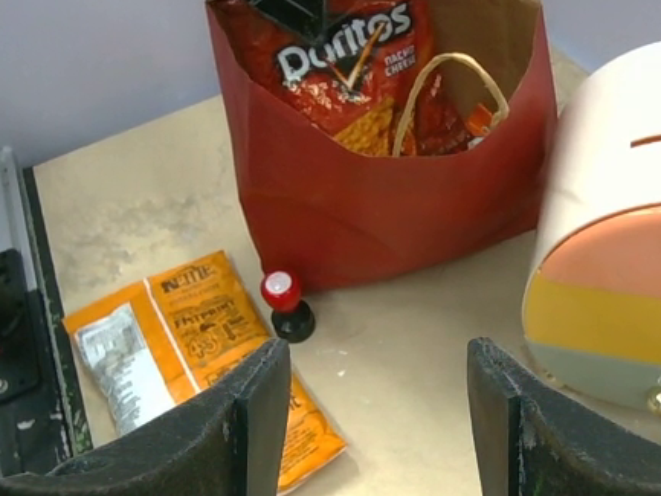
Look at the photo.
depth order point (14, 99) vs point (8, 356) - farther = point (14, 99)
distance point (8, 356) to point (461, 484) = 0.463m
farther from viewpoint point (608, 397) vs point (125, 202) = point (125, 202)
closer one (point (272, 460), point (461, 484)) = point (272, 460)
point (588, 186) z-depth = 0.368m
